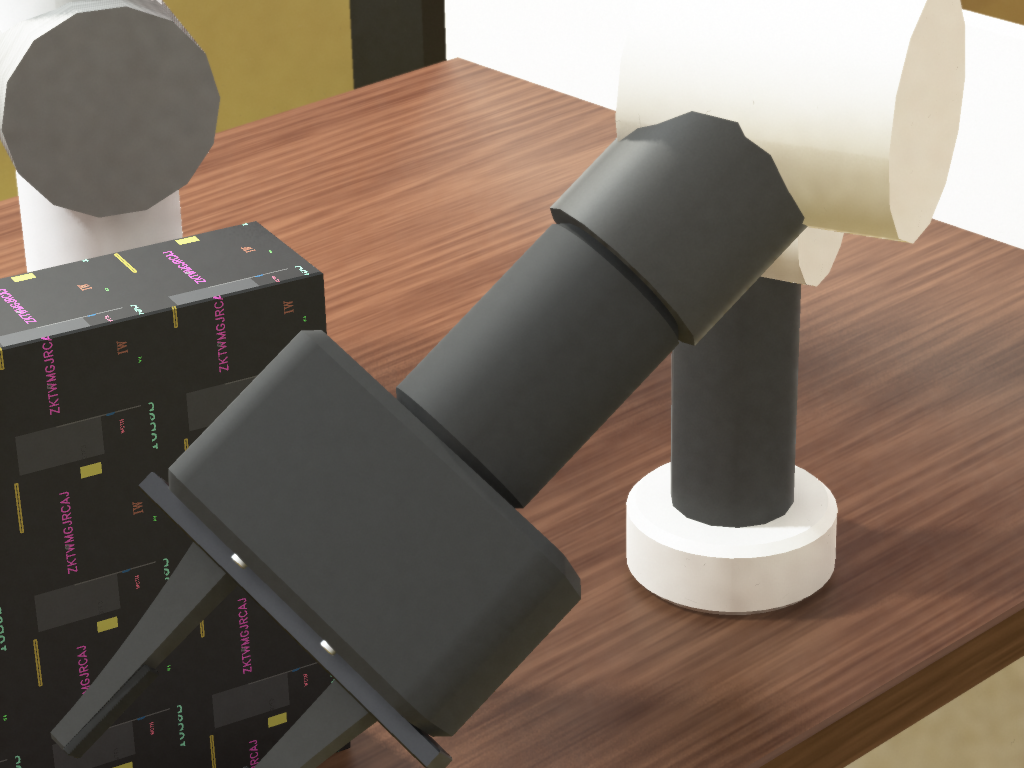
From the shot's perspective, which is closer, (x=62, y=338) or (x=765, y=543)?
(x=62, y=338)

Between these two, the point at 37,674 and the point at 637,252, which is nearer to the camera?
the point at 637,252

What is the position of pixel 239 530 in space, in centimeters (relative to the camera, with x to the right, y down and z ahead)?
(-7.2, 3.9, 66.4)

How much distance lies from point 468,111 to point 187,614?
40.53 inches

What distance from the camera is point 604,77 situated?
5.490 ft

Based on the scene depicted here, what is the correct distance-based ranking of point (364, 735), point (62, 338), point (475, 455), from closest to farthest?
point (475, 455), point (62, 338), point (364, 735)

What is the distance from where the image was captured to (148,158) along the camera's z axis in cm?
117.1

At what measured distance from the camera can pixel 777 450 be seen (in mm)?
1090

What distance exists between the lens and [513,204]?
5.023ft

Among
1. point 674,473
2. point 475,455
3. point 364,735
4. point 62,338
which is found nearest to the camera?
point 475,455

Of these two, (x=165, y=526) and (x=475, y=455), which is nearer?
(x=475, y=455)

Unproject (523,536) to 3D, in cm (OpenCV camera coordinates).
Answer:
(0.3, 4.0, 65.3)

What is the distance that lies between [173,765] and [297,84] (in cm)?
276.1

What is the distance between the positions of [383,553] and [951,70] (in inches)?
8.19

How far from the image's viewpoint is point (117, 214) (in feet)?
3.86

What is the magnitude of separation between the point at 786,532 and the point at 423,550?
1.514ft

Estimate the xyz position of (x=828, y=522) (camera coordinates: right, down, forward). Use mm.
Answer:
(139, 61, 1107)

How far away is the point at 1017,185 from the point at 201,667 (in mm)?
669

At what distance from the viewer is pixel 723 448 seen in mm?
1083

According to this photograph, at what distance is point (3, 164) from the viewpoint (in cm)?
339.9

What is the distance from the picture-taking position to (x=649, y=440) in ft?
4.10

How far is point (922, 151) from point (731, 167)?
56 mm

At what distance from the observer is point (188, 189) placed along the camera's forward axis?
1.56 m
